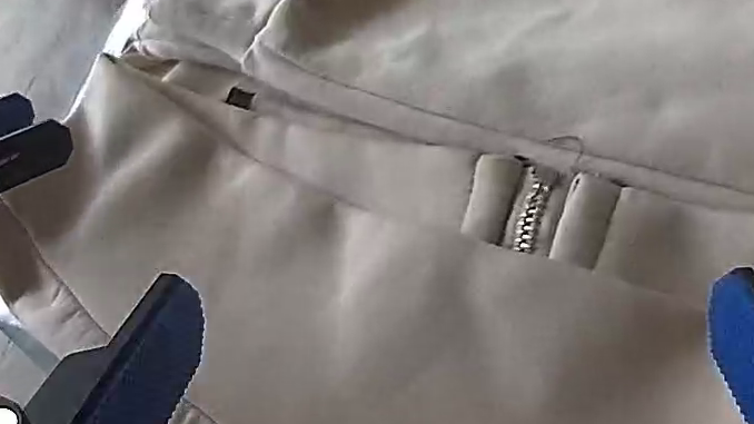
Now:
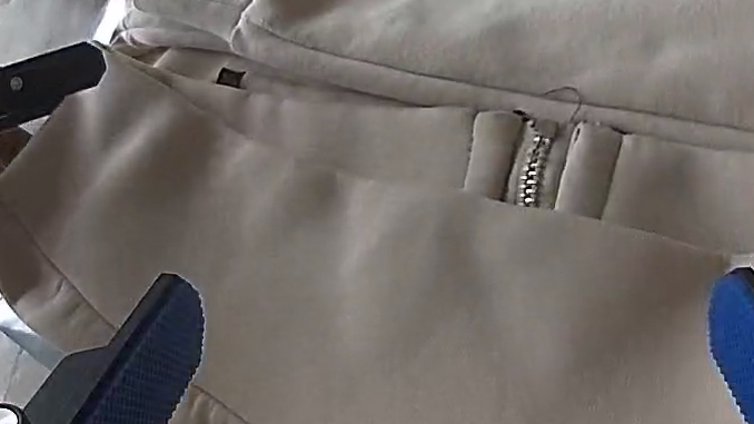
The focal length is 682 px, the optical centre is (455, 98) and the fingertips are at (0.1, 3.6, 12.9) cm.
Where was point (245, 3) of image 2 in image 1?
[259, 26]
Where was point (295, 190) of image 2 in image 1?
[296, 217]
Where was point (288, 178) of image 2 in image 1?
[290, 204]
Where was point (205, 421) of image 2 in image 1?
out of view
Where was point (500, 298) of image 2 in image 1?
[490, 340]
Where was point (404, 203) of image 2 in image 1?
[402, 239]
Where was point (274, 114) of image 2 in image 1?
[280, 138]
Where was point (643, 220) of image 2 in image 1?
[635, 273]
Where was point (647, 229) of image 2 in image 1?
[639, 282]
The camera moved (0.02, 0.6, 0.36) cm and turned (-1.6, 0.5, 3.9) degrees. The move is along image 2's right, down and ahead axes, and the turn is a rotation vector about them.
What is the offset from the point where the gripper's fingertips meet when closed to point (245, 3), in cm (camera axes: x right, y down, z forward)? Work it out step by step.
Match in image 1: (259, 26)
Lens distortion: too large to triangulate
Depth ≈ 23.1 cm
Right of the camera ≈ -7.4 cm
Down from the camera ≈ -3.3 cm
Offset = (right, down, depth) - fingertips = (-7.4, -3.3, 23.1) - (0.1, 3.6, 12.9) = (-7.5, -6.9, 10.2) cm
Would closing now pinch that exact spot? no
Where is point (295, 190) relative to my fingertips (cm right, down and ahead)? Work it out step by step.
Match in image 1: (296, 217)
Lens distortion: too large to triangulate
Depth ≈ 19.8 cm
Right of the camera ≈ -4.8 cm
Down from the camera ≈ 2.8 cm
Offset = (right, down, depth) - fingertips = (-4.8, 2.8, 19.8) - (0.1, 3.6, 12.9) = (-4.9, -0.8, 6.9) cm
Would closing now pinch that exact spot? no
